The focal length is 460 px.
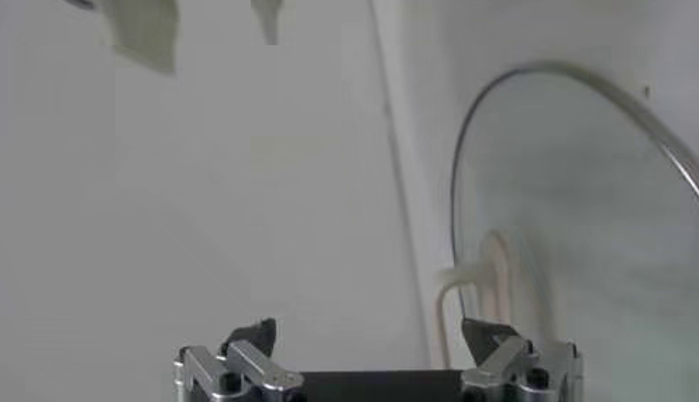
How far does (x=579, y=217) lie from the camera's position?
8.80 inches

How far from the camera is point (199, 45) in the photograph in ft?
1.802

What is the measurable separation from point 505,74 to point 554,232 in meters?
0.096

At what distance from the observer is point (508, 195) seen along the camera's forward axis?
0.963 ft

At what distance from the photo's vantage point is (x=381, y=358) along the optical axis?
0.609 m

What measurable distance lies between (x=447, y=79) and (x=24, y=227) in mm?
512

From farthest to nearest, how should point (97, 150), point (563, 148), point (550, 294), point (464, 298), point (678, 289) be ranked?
point (97, 150), point (464, 298), point (550, 294), point (563, 148), point (678, 289)

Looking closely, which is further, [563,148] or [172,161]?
[172,161]

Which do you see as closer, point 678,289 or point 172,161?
point 678,289

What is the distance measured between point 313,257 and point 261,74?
0.765 feet

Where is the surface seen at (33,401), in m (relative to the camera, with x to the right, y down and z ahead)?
(-0.396, 0.250, 0.561)

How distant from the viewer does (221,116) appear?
56.0cm

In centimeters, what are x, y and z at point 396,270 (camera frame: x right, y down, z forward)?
(6.1, 9.0, 60.2)

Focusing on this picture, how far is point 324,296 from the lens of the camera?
1.948 feet

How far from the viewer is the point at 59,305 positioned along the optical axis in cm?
55.5

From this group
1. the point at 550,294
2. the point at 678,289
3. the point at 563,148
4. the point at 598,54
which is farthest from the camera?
the point at 550,294

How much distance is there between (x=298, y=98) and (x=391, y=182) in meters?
0.156

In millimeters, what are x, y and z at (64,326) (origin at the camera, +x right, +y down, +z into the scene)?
(-352, 154, 558)

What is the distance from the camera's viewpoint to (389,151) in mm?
589

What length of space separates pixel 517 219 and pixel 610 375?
3.97 inches

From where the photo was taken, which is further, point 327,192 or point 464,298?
point 327,192

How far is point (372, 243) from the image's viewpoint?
0.595 meters

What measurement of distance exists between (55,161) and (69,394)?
290 millimetres
